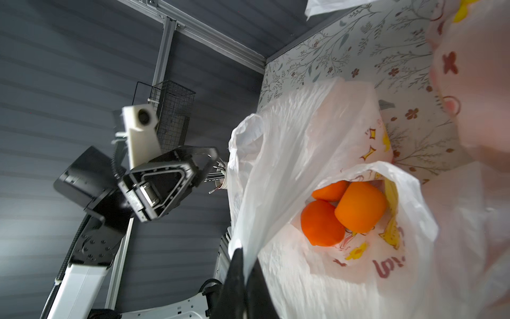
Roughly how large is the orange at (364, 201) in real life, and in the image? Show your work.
Physical size: about 6.9 cm
Edges: (348, 228), (374, 186)
Size in pixels = sqrt((374 - 348)^2 + (228 - 186)^2) = 49 px
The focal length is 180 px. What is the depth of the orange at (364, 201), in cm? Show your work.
Distance from the camera = focal length * physical size / size in pixels = 180 * 6.9 / 49 = 25.3 cm
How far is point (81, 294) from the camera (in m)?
0.278
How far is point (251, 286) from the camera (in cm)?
6.7
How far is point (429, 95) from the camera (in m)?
0.260
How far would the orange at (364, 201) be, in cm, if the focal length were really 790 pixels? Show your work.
Distance from the camera = focal length * physical size / size in pixels = 790 * 6.9 / 49 = 111.2 cm
